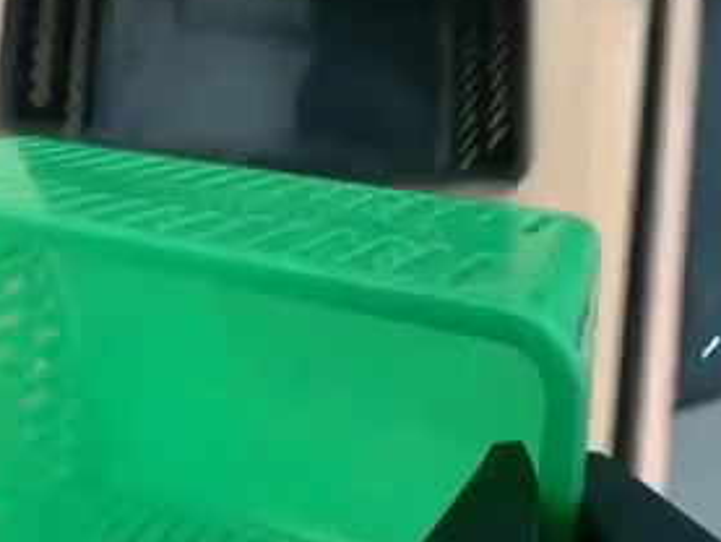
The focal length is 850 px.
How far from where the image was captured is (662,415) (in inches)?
14.32

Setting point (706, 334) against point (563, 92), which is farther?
point (706, 334)

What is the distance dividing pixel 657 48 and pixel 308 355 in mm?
282

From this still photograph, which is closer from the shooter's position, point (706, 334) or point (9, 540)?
point (9, 540)

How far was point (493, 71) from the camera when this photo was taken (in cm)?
30.1

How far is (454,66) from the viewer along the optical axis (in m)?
0.336

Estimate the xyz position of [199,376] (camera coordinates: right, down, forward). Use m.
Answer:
(-0.032, 0.022, 0.177)

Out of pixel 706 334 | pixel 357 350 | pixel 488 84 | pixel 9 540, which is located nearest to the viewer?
pixel 357 350

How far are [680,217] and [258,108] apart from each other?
0.195 m

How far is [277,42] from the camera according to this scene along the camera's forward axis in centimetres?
33.6

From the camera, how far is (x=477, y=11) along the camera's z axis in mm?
323

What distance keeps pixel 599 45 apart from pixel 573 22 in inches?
0.58

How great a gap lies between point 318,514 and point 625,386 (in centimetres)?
21.3

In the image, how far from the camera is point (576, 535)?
0.275 feet

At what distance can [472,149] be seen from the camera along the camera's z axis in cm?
30.9

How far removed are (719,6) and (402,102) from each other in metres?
0.662

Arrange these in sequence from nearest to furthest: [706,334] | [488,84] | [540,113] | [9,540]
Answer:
[9,540], [488,84], [540,113], [706,334]

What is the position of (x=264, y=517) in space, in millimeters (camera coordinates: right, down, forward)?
(-20, 54, 184)

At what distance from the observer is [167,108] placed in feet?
1.069

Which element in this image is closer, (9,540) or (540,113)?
(9,540)

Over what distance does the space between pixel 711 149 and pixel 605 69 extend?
55.6cm

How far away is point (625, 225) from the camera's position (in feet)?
1.113

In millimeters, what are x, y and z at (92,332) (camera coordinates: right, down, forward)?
(-55, 13, 183)
